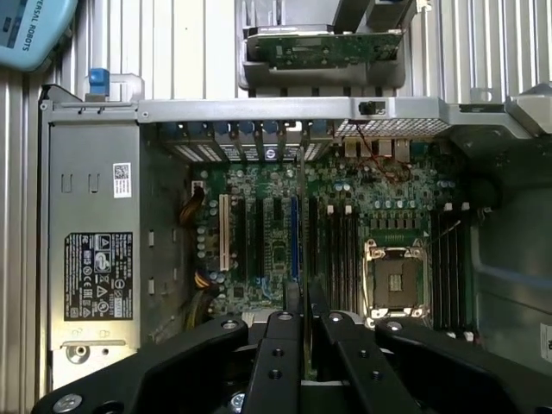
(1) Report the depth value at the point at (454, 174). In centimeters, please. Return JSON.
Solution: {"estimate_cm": 40.1}
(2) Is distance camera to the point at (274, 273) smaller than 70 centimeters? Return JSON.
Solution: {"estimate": true}
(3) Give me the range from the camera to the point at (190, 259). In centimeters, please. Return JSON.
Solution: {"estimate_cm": 38.8}
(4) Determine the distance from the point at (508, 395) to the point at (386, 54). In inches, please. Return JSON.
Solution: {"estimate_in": 14.8}
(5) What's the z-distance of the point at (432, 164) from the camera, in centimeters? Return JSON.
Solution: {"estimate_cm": 40.2}
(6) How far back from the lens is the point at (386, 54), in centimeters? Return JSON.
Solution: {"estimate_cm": 37.3}
